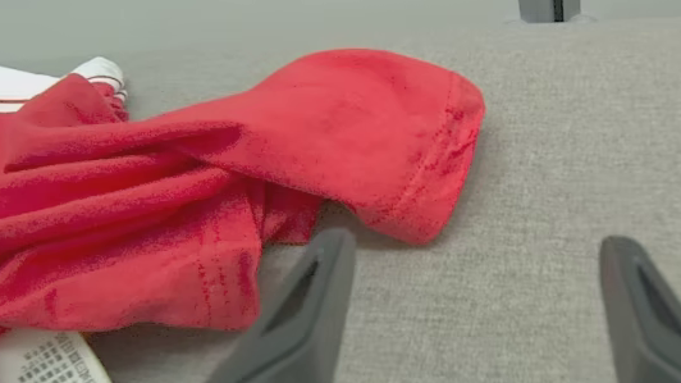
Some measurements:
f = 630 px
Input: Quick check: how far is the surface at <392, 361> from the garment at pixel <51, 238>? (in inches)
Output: About 3.9in
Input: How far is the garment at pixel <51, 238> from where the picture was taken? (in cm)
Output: About 19.1cm
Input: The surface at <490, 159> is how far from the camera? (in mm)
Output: About 232mm
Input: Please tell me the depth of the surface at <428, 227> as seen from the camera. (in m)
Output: About 0.198m
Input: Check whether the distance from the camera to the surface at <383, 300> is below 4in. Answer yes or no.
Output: No
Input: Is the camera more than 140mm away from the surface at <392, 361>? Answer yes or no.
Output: Yes
